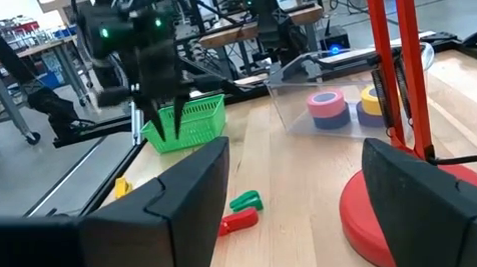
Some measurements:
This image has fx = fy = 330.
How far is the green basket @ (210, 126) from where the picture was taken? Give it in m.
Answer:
0.599
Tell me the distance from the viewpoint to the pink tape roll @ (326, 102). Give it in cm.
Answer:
47.8
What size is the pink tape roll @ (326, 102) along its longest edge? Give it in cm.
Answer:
5.7
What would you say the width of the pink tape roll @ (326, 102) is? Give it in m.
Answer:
0.039
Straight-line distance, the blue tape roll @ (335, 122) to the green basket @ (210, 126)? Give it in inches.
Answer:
9.1
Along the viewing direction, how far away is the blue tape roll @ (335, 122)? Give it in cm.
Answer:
49.7
